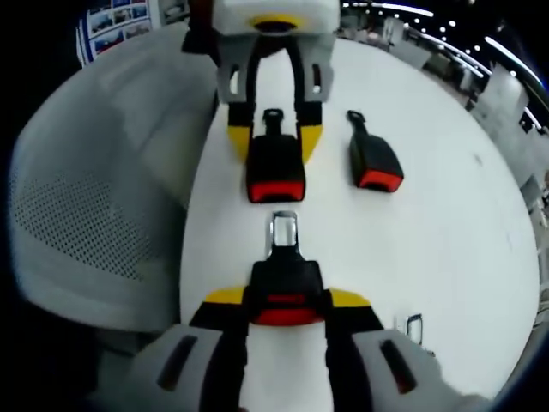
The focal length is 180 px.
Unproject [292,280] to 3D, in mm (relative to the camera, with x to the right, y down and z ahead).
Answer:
(8, 46, 114)

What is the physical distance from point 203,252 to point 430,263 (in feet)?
0.723

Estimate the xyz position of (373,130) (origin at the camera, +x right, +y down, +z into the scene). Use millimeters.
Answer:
(142, -121, 229)

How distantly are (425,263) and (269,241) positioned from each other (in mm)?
158

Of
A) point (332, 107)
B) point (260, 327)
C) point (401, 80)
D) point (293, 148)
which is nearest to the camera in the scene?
point (260, 327)

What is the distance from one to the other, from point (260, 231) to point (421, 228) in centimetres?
17.0

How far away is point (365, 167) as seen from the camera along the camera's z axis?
0.151m

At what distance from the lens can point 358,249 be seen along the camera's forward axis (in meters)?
0.144

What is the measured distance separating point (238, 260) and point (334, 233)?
8.3 cm

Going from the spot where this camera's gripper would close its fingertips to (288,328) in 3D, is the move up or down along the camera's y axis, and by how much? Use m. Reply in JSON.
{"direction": "down", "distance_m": 0.025}

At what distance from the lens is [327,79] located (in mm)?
118

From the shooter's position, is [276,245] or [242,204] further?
[242,204]

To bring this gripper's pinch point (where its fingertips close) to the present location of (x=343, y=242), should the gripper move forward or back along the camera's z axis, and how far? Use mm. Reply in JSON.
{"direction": "forward", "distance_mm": 22}

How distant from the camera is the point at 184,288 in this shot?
0.410 feet

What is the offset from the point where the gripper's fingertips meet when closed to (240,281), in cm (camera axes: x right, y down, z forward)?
(-3.4, -0.6, 0.5)

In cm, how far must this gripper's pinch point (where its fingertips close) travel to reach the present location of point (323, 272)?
3.5

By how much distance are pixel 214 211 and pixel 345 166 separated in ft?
0.475

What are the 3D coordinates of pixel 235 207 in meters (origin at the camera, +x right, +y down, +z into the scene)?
(-0.040, -0.003, 0.163)

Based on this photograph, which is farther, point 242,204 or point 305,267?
point 242,204

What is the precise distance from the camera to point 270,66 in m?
0.366

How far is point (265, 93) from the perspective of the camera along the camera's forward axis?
27.4 cm

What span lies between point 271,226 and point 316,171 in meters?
0.078

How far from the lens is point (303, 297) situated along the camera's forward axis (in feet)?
0.340

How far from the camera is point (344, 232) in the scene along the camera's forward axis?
0.497 ft

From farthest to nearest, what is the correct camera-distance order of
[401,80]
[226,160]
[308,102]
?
[401,80] → [226,160] → [308,102]

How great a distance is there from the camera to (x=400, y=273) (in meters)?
0.131
